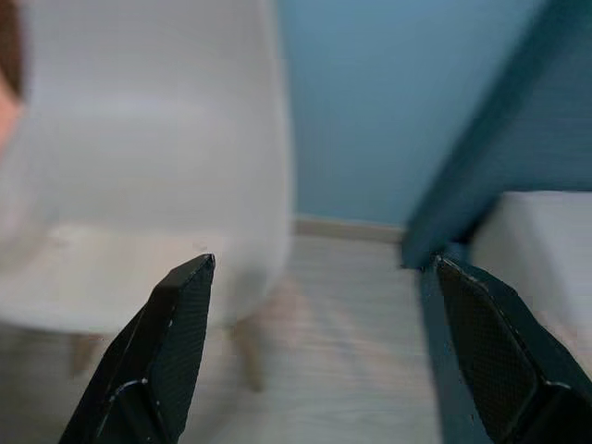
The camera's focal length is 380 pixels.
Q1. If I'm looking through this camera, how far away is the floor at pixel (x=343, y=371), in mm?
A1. I'd estimate 808 millimeters.

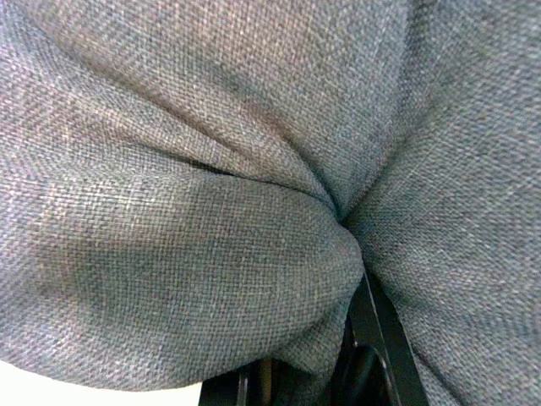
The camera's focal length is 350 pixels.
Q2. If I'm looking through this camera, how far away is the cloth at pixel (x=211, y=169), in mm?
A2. I'd estimate 63 millimeters.

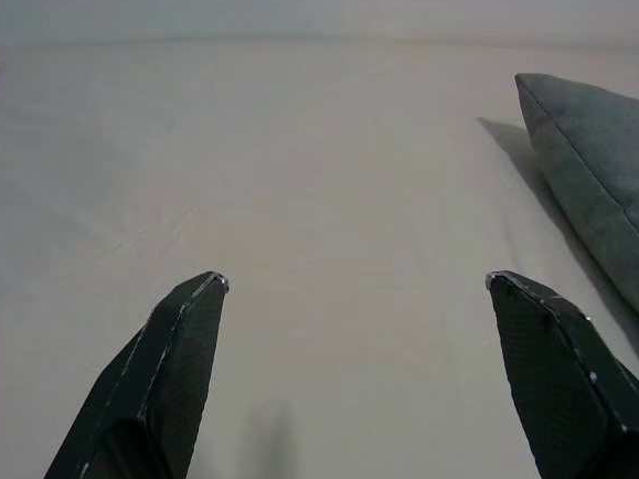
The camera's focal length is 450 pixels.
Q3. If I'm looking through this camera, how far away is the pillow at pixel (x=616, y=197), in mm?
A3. I'd estimate 421 millimeters.

